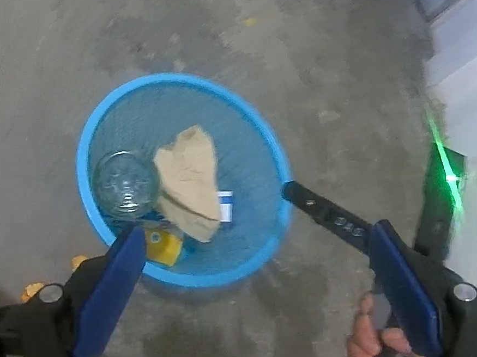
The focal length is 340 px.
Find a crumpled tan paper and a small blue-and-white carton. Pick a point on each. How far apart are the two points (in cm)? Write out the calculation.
Crumpled tan paper: pixel (191, 173), depth ≈ 44.3 cm
Small blue-and-white carton: pixel (226, 209), depth ≈ 43.4 cm
Offset across the image ≈ 6.7 cm
Depth offset = 44.3 - 43.4 = 0.9 cm
Straight-line distance = √(offset across the image² + depth offset²) = √(6.7² + 0.9²) = 6.8 cm
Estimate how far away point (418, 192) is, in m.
1.00
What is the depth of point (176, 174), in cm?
43.9
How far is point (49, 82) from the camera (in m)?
0.51
